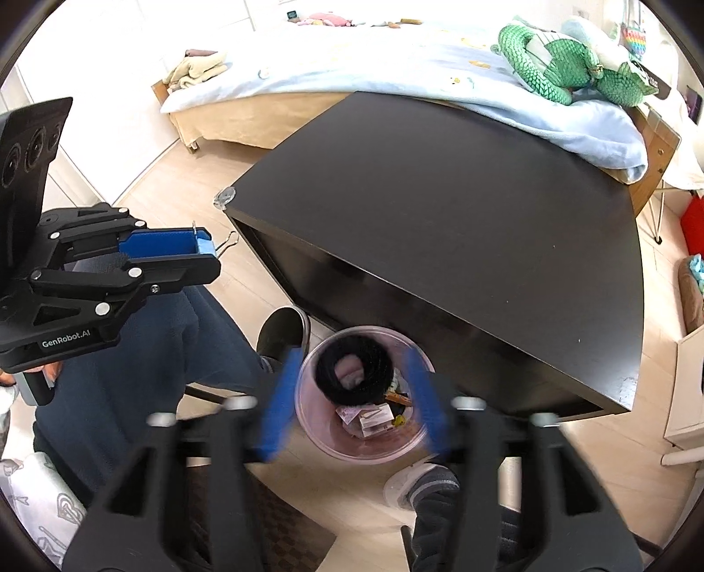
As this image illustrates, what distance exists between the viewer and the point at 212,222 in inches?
36.05

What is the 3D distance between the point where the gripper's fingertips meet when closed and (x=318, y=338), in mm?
528

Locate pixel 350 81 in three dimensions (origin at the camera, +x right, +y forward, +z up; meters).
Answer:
(-0.001, 0.479, 0.455)

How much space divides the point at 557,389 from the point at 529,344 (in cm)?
12.1

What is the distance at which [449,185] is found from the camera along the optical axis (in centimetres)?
29.7

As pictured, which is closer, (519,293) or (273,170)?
(519,293)

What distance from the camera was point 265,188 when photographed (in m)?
0.347

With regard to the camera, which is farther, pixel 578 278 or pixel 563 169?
pixel 563 169

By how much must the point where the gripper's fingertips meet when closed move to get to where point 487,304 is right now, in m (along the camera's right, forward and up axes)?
(0.121, 0.091, 0.019)

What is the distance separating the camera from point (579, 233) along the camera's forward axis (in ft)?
0.780

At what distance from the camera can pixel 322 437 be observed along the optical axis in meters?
0.362

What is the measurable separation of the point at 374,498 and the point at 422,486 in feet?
0.546

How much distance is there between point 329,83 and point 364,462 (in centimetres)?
74.5

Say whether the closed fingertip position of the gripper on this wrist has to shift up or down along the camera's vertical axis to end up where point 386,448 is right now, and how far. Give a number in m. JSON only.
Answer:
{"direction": "down", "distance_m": 0.229}

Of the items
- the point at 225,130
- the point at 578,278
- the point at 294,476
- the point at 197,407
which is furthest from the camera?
the point at 225,130

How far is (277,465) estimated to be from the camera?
1.646 ft

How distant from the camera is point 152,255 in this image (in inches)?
5.11

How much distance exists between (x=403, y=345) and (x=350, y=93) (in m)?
0.542

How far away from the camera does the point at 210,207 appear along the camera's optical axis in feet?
3.188

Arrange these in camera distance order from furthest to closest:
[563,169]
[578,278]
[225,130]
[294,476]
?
[225,130] → [294,476] → [563,169] → [578,278]

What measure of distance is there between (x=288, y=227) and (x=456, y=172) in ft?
0.730

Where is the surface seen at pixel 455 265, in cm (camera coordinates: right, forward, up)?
(9.9, 24.5, 1.9)

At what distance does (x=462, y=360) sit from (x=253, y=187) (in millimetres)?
389

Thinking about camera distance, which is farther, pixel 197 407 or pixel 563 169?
pixel 197 407

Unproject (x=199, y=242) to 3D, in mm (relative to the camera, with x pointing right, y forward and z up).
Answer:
(-91, 142, 25)

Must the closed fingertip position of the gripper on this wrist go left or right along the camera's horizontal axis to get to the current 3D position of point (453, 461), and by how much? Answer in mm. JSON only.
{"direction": "right", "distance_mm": 27}

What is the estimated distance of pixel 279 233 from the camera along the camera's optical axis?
30.8 cm
